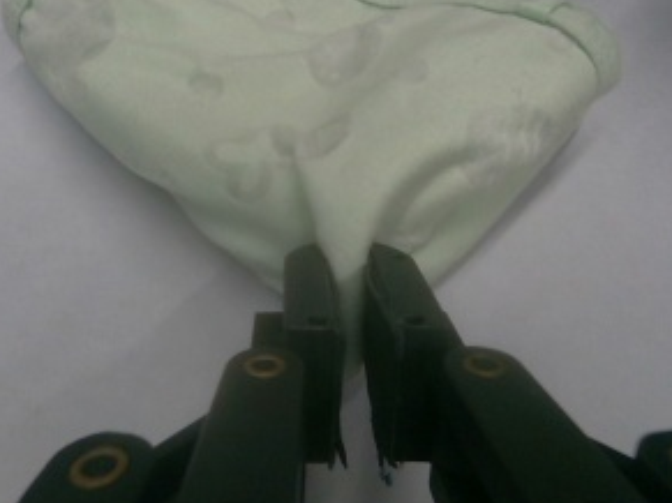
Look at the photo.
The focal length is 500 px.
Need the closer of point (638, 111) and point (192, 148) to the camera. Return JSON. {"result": "point (192, 148)"}
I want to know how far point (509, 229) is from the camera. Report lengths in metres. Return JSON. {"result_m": 0.135}
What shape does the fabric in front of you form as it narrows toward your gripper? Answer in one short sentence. It forms a rough triangle that narrows to a point at the gripper.
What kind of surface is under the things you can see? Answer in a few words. A plain, pale surface
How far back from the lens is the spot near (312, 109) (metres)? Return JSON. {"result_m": 0.103}
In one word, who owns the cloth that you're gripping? Unknown
